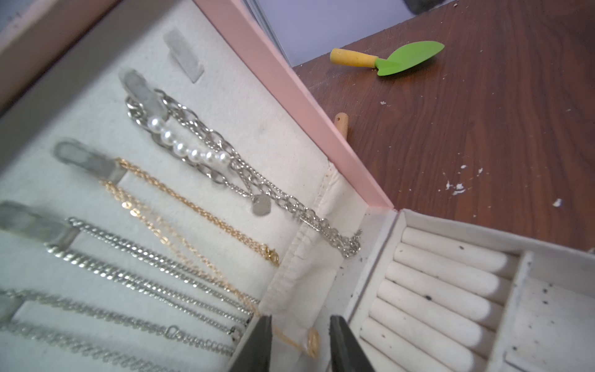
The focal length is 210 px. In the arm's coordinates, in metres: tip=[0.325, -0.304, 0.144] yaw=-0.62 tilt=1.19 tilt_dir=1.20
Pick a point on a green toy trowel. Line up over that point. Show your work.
Green toy trowel: pixel (412, 53)
Spot straight below the gripper: (371, 340)
Offset right in the image ≈ 0.144 m
Offset up in the image ≈ 0.362 m
Image right, in the arm's axes = (cos(yaw), sin(yaw)) = (cos(-0.62), sin(-0.62)) = (0.814, -0.581)
Image up, in the arm's axes = (-sin(yaw), cos(yaw)) = (0.581, 0.814)
Move = offset right × image right + offset up × image up = 0.144 × (0.814, -0.581) + 0.362 × (0.581, 0.814) = (0.328, 0.211) m
Goal = tip + move = (0.325, -0.304) + (0.328, 0.211) = (0.653, -0.093) m
Distance to move = √(0.328² + 0.211²) = 0.390 m
Lined up to begin with (within 0.02 m)? 0.390 ≥ 0.02, so no
